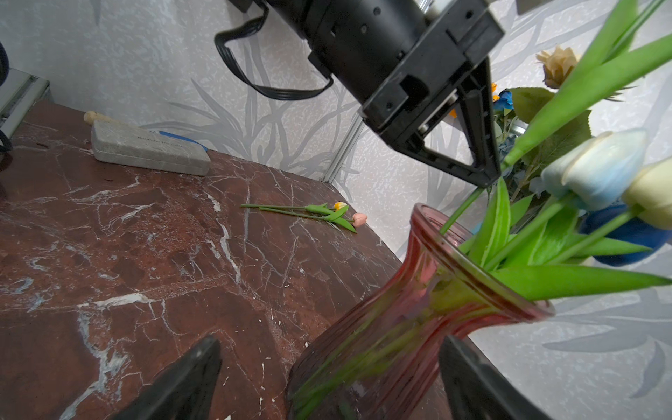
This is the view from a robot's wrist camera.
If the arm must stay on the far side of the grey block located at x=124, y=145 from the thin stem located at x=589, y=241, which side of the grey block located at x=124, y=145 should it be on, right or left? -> left
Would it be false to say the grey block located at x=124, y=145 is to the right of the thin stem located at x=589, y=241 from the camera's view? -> yes
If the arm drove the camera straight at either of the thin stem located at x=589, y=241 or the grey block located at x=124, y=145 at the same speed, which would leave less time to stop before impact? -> the thin stem
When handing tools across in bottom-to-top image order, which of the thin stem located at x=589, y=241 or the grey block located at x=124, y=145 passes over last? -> the grey block
